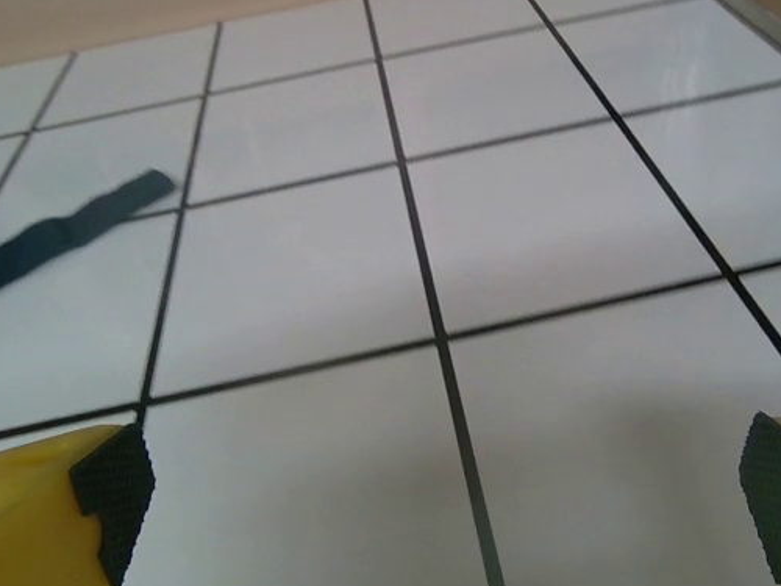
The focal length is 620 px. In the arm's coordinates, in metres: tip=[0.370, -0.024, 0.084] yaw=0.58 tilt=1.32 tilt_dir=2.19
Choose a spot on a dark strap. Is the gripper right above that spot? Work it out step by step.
Dark strap: pixel (42, 246)
Going straight down, the gripper lands: below the image
Gap right in the image ≈ -0.179 m
Gap up in the image ≈ 0.145 m
Image right, in the arm's axes = (cos(yaw), sin(yaw)) = (cos(0.58), sin(0.58)) = (0.836, 0.548)
Image up, in the arm's axes = (-sin(yaw), cos(yaw)) = (-0.548, 0.836)
Move = gap right × image right + gap up × image up = -0.179 × (0.836, 0.548) + 0.145 × (-0.548, 0.836) = (-0.229, 0.023) m
Target = tip + move = (0.370, -0.024) + (-0.229, 0.023) = (0.141, -0.001) m
Length of the move = √((-0.229)² + 0.023²) = 0.230 m
Lined up (within 0.02 m)? 0.230 ≥ 0.02, so no
